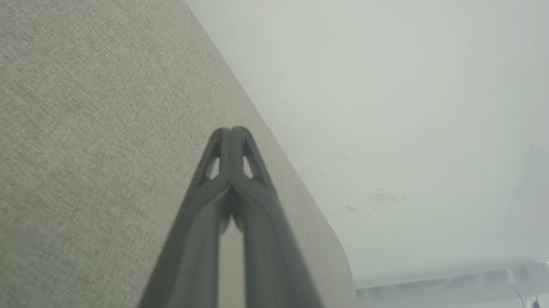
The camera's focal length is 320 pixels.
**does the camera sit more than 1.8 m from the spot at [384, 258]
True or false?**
False

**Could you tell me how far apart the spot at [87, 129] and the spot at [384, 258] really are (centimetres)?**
111.0 cm

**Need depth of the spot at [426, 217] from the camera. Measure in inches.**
38.0 in

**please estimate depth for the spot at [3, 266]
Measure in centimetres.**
13.1 cm

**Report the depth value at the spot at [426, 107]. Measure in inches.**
27.8 in

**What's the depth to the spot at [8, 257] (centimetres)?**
13.3 cm

